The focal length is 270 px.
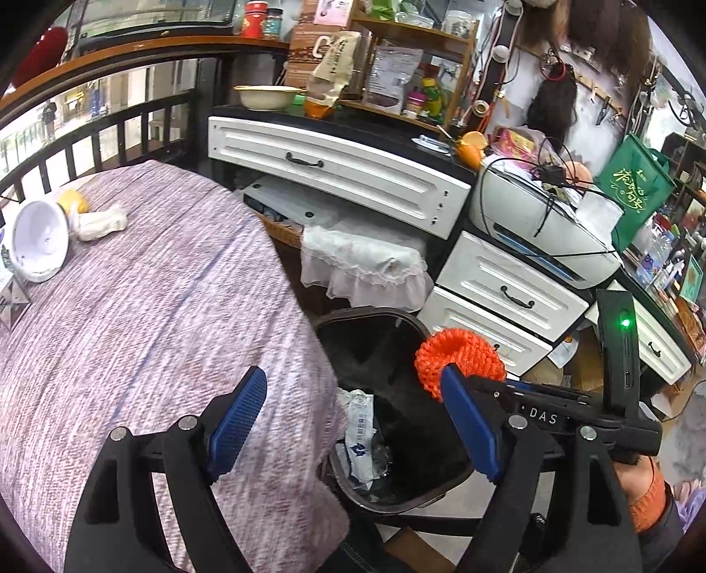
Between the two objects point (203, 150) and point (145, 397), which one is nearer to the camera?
point (145, 397)

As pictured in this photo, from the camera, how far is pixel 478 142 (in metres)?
0.502

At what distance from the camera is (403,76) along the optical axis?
22.08 inches

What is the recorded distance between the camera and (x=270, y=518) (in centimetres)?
9.9

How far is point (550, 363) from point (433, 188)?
828 millimetres

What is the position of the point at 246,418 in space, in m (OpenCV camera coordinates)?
(-0.041, 0.047, 0.090)

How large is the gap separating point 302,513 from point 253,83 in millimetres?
1410

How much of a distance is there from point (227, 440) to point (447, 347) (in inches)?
7.84

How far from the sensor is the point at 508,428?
67mm

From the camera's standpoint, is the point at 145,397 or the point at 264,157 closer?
the point at 145,397

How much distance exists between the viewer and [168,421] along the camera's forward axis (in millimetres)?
118

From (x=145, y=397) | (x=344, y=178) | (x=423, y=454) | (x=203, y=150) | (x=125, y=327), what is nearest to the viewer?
(x=145, y=397)

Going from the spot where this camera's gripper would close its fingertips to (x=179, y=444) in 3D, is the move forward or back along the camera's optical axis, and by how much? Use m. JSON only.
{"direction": "back", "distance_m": 0.072}

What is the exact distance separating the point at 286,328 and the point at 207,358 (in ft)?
0.194

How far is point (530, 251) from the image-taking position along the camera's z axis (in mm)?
517

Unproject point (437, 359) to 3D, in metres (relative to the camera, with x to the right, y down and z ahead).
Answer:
(0.073, 0.056, 0.226)

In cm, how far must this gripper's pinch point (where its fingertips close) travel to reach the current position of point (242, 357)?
7.8

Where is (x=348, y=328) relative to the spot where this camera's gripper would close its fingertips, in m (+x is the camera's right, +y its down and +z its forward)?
(-0.009, 0.018, 0.311)

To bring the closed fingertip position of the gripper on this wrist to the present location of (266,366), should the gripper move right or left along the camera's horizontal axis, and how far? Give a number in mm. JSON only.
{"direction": "left", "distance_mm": 55}

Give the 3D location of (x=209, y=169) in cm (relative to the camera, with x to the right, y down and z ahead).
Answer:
(-77.1, -67.6, 118.8)

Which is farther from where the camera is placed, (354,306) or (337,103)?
(354,306)

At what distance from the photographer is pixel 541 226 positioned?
44.0cm

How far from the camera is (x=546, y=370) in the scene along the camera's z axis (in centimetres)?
80.6

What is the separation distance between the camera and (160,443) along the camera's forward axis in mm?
62

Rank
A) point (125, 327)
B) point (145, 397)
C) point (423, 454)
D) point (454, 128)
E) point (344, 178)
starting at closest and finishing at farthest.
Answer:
point (145, 397) < point (125, 327) < point (423, 454) < point (344, 178) < point (454, 128)

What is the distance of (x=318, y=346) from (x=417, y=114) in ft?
2.592

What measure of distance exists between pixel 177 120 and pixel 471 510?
6.994 ft
